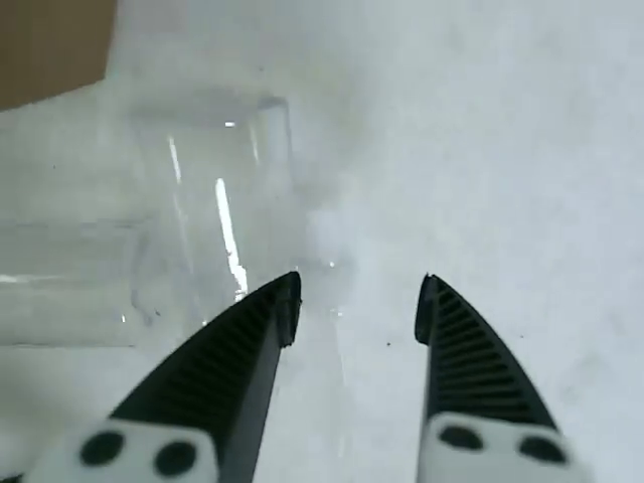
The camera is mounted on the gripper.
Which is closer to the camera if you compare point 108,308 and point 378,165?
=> point 378,165
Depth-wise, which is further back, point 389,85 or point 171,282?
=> point 171,282
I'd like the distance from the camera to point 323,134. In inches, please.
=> 6.0
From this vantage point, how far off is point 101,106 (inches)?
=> 5.9
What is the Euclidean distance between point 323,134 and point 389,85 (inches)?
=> 1.0
